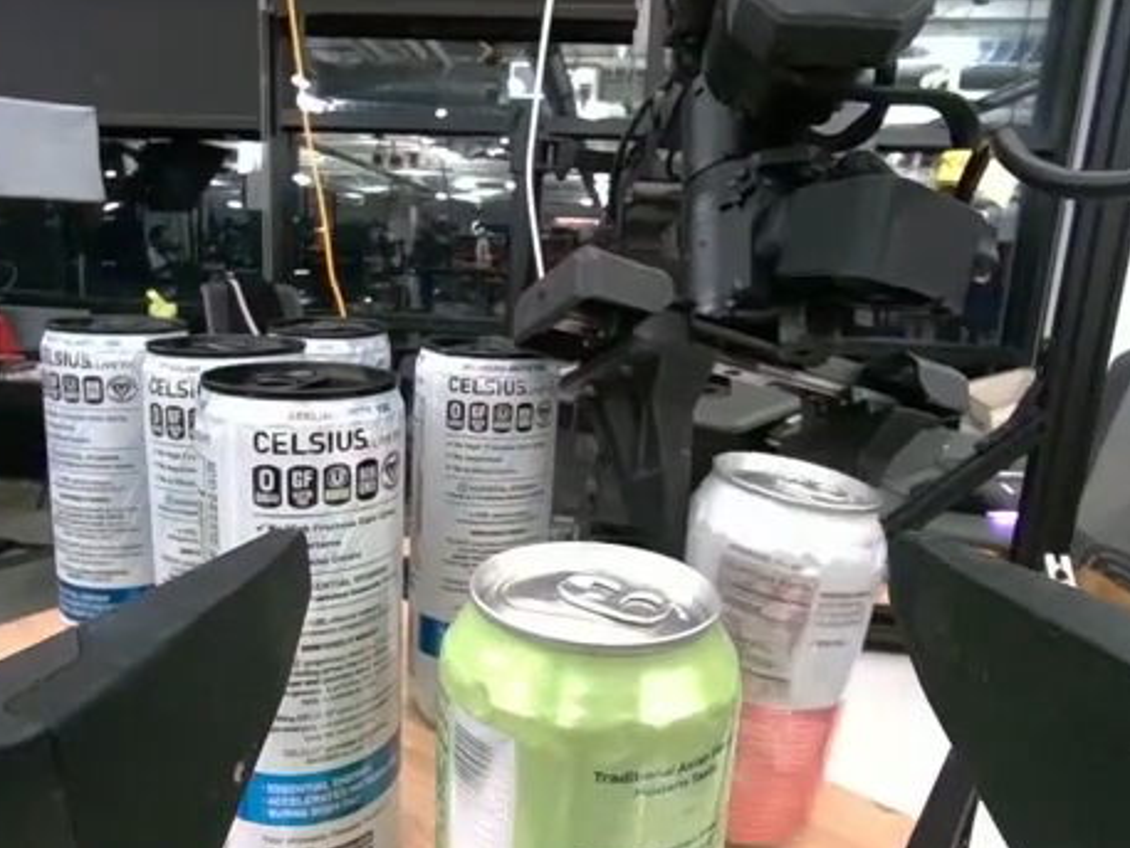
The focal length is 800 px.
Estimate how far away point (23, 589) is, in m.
2.708
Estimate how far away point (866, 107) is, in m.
0.281
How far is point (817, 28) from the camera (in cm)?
23.9
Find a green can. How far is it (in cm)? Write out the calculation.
Position in the image: (587, 710)
Endpoints: (438, 700), (738, 700)
Apparent size = 738 - 438 = 300 px
True size ≈ 6.0 cm
Depth = focal length · true size / apparent size = 800 · 6.0 / 300 = 16.0 cm
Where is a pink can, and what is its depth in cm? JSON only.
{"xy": [787, 619], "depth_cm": 24.1}
